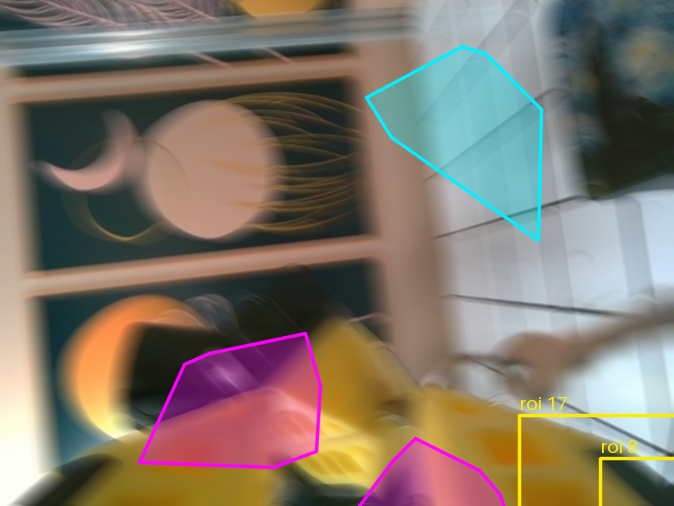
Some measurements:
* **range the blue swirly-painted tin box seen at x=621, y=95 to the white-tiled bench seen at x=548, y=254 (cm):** 23.5
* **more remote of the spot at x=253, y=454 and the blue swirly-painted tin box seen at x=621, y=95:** blue swirly-painted tin box seen at x=621, y=95
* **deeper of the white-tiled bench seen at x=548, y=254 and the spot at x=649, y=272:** white-tiled bench seen at x=548, y=254
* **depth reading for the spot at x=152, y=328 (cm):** 25.5
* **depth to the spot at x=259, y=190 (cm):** 76.8
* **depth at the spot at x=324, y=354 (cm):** 13.6
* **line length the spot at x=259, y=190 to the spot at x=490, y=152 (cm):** 41.9
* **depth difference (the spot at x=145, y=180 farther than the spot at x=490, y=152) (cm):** 24.2
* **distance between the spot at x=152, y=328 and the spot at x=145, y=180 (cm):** 58.2
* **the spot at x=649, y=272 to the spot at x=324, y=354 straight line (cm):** 28.1
